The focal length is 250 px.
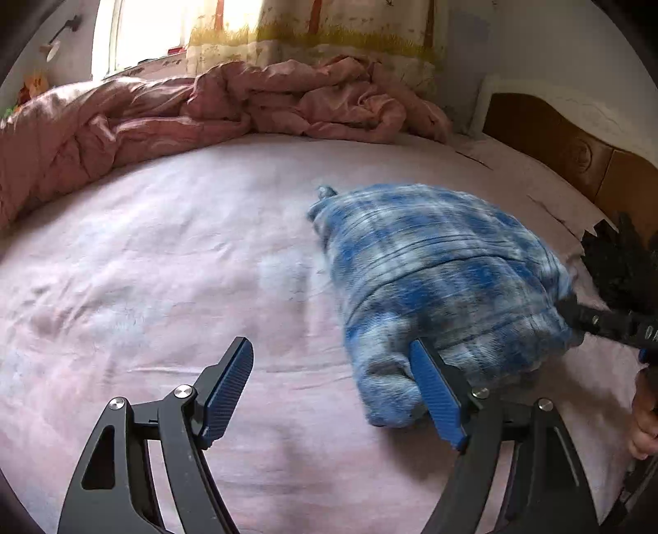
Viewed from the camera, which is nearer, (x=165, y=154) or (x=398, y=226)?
(x=398, y=226)

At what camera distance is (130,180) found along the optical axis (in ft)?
1.14

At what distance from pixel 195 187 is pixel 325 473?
15.09 inches

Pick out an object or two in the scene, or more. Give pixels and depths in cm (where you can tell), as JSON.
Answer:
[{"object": "pink bedsheet", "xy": [164, 267], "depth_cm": 20.4}, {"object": "crumpled pink duvet", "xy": [246, 102], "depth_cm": 53.3}, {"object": "wooden headboard", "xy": [575, 156]}, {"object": "blue plaid flannel shirt", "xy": [444, 279], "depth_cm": 12.3}]

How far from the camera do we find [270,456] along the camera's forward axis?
10.7 cm

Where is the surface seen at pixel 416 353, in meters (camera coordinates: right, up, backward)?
(0.039, -0.035, -0.102)

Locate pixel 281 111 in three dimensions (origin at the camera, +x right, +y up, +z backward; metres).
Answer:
(-0.115, 0.416, -0.543)

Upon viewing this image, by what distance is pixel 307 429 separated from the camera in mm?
122

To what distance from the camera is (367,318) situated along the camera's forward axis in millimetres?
129

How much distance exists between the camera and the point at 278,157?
437 millimetres

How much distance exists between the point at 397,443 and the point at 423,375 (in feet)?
0.21

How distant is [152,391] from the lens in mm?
118

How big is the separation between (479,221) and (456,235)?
0.128ft

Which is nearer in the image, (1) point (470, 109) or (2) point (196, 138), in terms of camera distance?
(2) point (196, 138)

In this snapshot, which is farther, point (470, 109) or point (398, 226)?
point (470, 109)

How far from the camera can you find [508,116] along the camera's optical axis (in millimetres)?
849

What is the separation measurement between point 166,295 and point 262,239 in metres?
0.11

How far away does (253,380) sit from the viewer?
0.459ft
